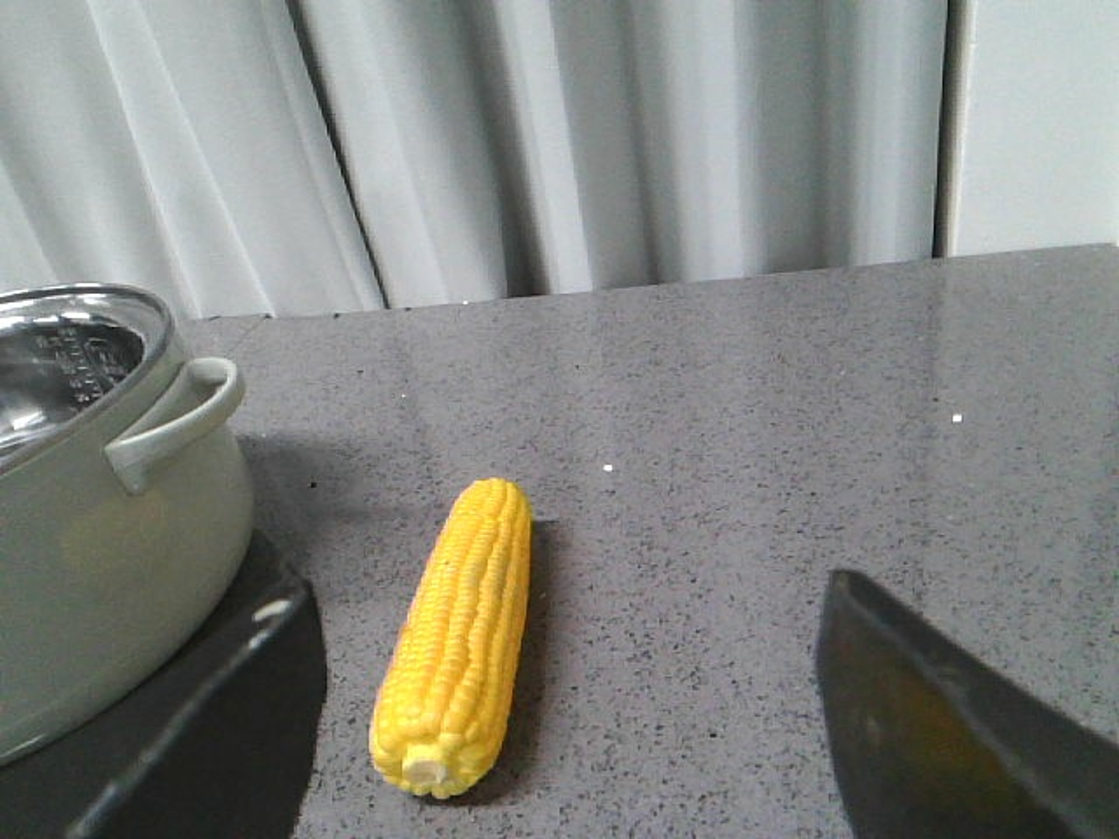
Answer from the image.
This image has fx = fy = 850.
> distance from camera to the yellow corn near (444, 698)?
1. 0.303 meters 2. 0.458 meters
1
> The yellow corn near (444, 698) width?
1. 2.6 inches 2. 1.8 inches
2
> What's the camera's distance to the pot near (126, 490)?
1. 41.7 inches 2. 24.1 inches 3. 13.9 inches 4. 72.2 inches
3
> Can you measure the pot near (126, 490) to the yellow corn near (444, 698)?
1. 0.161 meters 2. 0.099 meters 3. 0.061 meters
1
